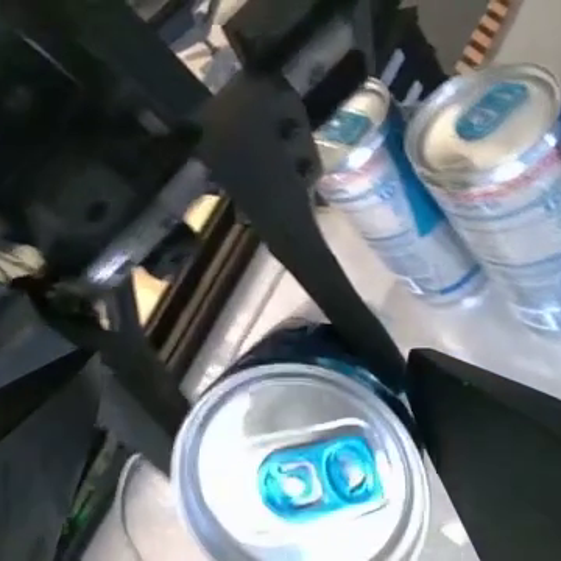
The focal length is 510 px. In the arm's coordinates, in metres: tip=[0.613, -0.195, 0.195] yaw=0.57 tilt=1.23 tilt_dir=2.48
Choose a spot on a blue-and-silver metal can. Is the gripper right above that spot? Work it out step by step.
Blue-and-silver metal can: at (299, 474)
Where the gripper would land: (262, 373)
Gap right in the image ≈ 0.000 m
Gap up in the image ≈ -0.019 m
Image right, in the arm's axes = (cos(yaw), sin(yaw)) = (cos(0.57), sin(0.57)) = (0.842, 0.540)
Image up, in the arm's axes = (-sin(yaw), cos(yaw)) = (-0.540, 0.842)
Move = gap right * image right + gap up * image up = 0.000 * (0.842, 0.540) + (-0.019) * (-0.540, 0.842) = (0.010, -0.016) m
New position = tip + move = (0.613, -0.195) + (0.010, -0.016) = (0.623, -0.211) m
Distance to move = sqrt(0.010^2 + (-0.016)^2) = 0.019 m
Lined up (within 0.02 m)? 0.019 < 0.02, so yes
